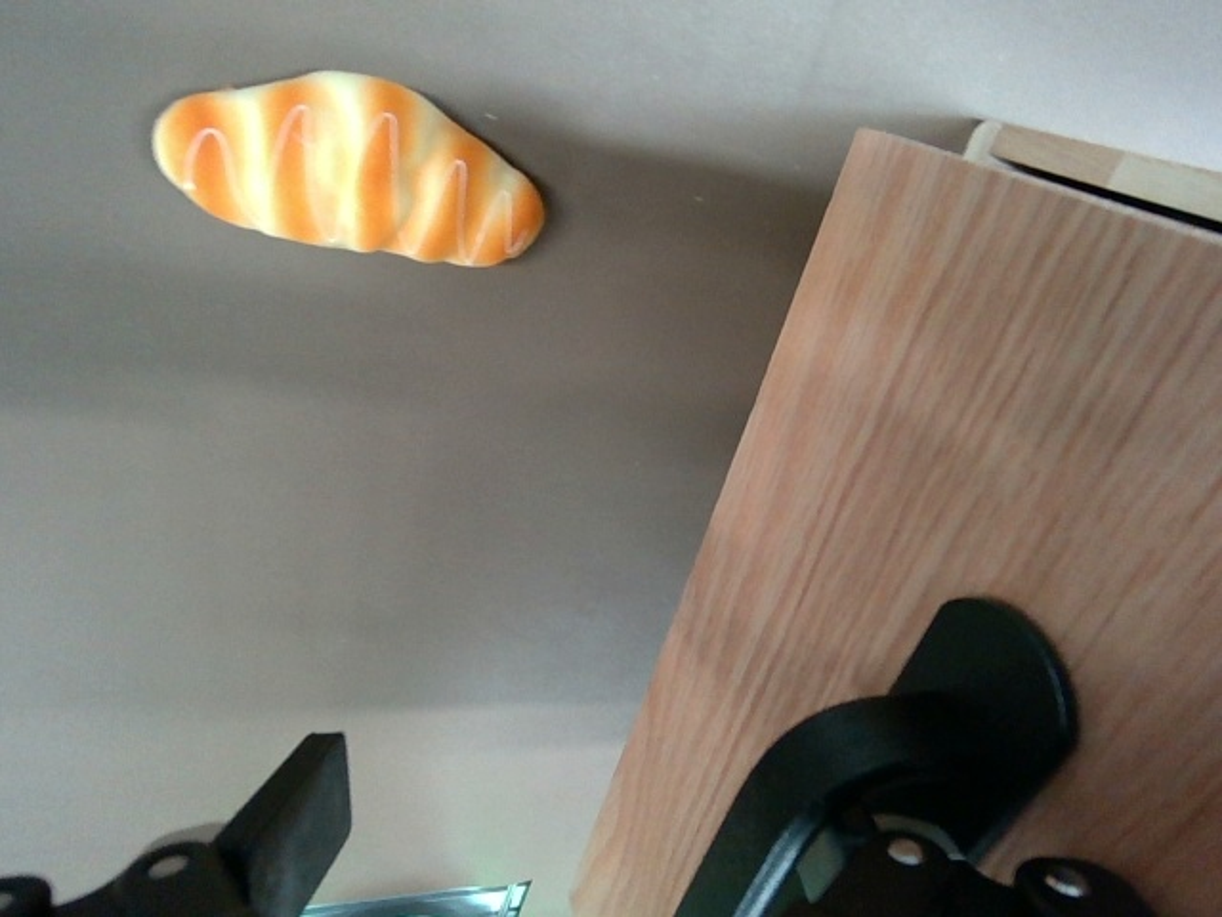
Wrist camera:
**Question:** How wide do my fingers need to spread to hold the orange striped toy bread?
A: 0.01 meters B: 0.03 meters C: 0.06 meters D: 0.02 meters
**Answer:** C

**Question:** Figure out whether the handle or the orange striped toy bread is nearer the camera.
A: the orange striped toy bread B: the handle
**Answer:** B

